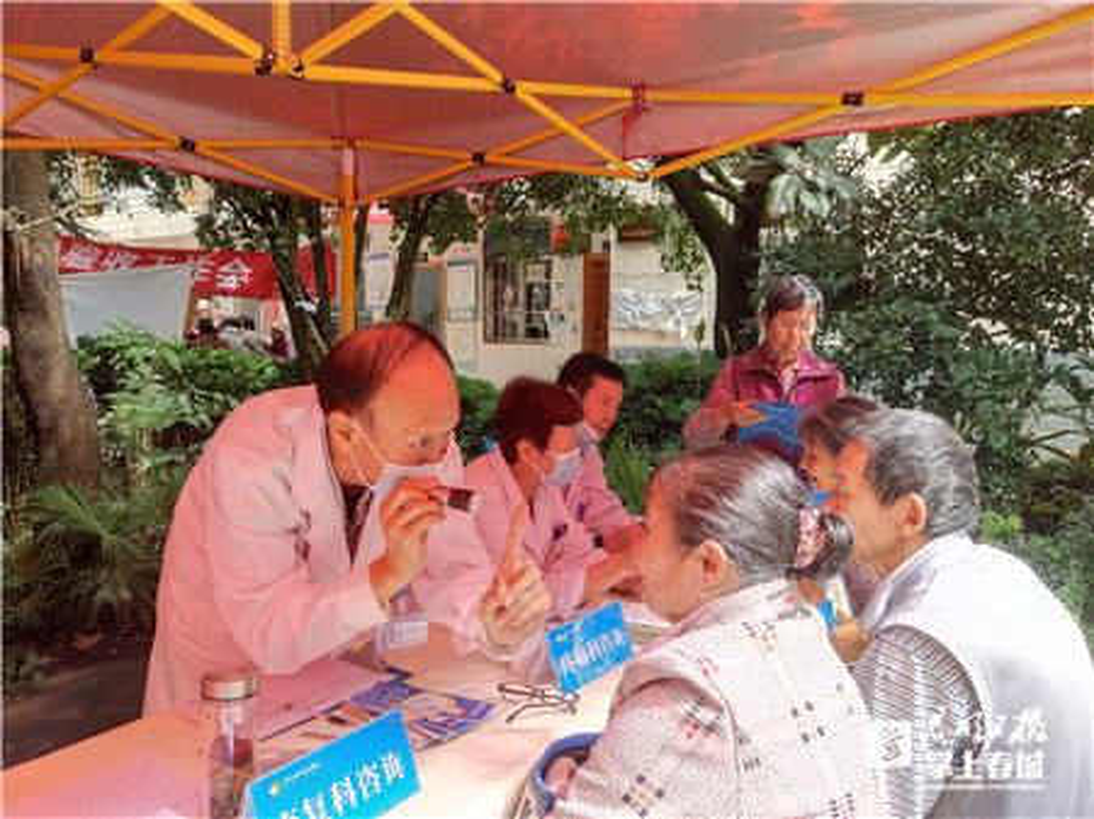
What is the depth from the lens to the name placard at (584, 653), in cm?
161.0
